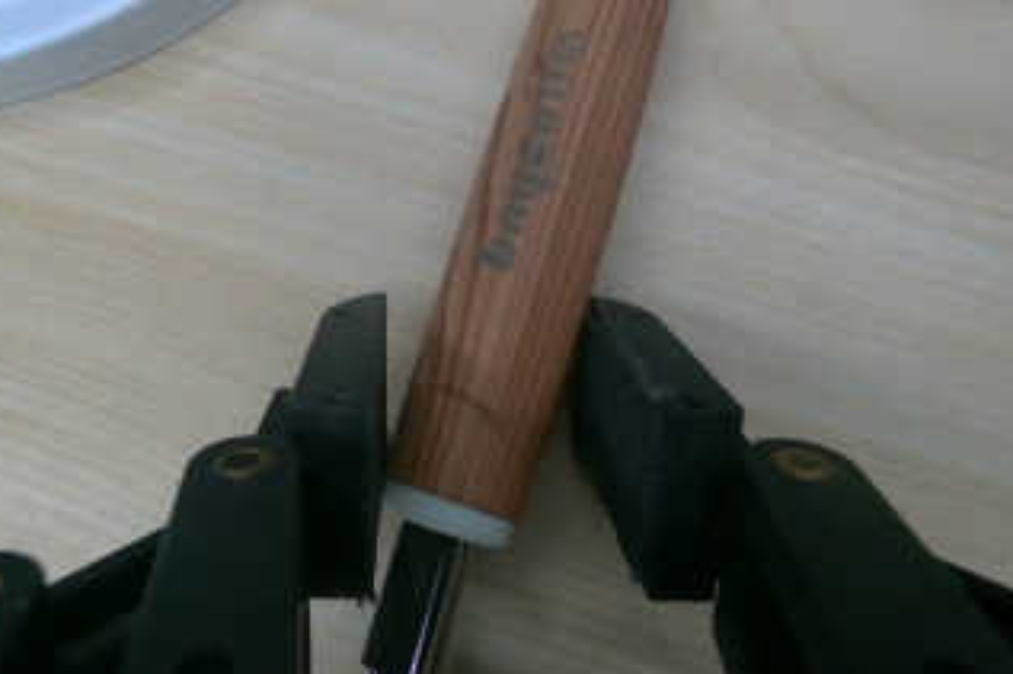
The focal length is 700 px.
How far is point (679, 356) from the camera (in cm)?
7.7
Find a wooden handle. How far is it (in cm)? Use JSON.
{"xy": [493, 362], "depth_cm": 8.0}
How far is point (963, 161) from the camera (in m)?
0.11
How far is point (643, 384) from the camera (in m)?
0.07
